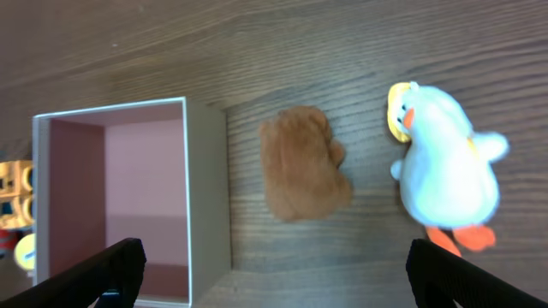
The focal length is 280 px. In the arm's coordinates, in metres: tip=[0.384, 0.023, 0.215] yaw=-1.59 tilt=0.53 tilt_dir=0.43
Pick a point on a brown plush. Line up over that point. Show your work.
Brown plush: pixel (306, 187)
Going straight down, the gripper lands at: (316, 200)
Offset right in the picture ~ -0.007 m
Offset up in the picture ~ 0.011 m
Picture right, in the arm's axes = (cos(yaw), sin(yaw)) = (cos(-1.59), sin(-1.59)) = (-0.019, -1.000)
Picture up, in the arm's axes = (-sin(yaw), cos(yaw)) = (1.000, -0.019)
Move = offset right * picture right + offset up * picture up = -0.007 * (-0.019, -1.000) + 0.011 * (1.000, -0.019) = (0.011, 0.007) m
New position = tip + move = (0.384, 0.023) + (0.011, 0.007) = (0.395, 0.030) m
Distance to move = sqrt(0.011**2 + 0.007**2) = 0.013 m
Lined up to begin with (within 0.02 m)? 0.013 < 0.02, so yes
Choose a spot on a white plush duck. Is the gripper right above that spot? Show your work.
White plush duck: pixel (443, 174)
Going straight down, the gripper lands at: (316, 200)
Offset right in the picture ~ 0.099 m
Offset up in the picture ~ 0.023 m
Picture right, in the arm's axes = (cos(yaw), sin(yaw)) = (cos(-1.59), sin(-1.59)) = (-0.019, -1.000)
Picture up, in the arm's axes = (-sin(yaw), cos(yaw)) = (1.000, -0.019)
Move = offset right * picture right + offset up * picture up = 0.099 * (-0.019, -1.000) + 0.023 * (1.000, -0.019) = (0.021, -0.099) m
New position = tip + move = (0.384, 0.023) + (0.021, -0.099) = (0.405, -0.076) m
Distance to move = sqrt(0.021**2 + (-0.099)**2) = 0.101 m
Lined up (within 0.02 m)? 0.101 >= 0.02, so no
